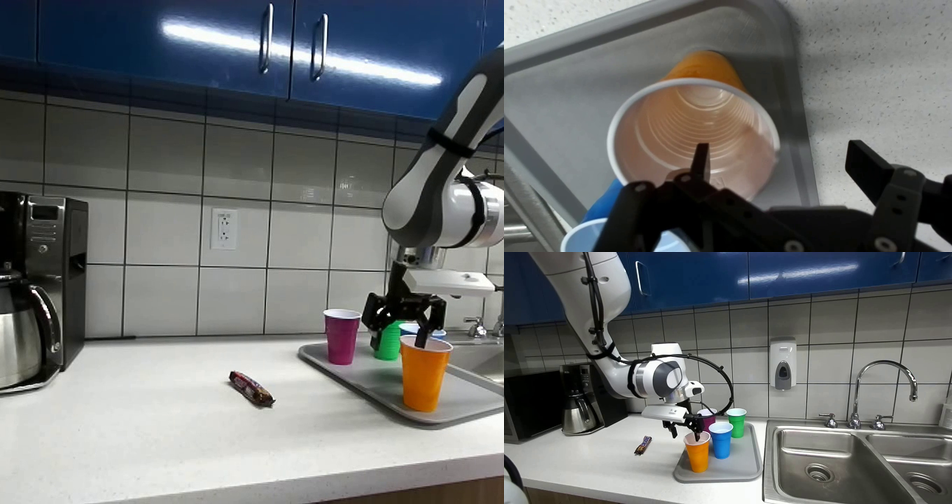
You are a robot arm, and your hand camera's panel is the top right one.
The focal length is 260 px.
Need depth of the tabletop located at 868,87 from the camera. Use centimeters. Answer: The tabletop located at 868,87 sits about 26 cm away.
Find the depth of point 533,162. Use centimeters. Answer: Roughly 27 cm.
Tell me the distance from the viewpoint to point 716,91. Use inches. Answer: Depth: 10 in.
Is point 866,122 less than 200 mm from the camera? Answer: No
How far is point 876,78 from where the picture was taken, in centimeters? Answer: Approximately 25 cm.
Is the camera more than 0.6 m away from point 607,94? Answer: No
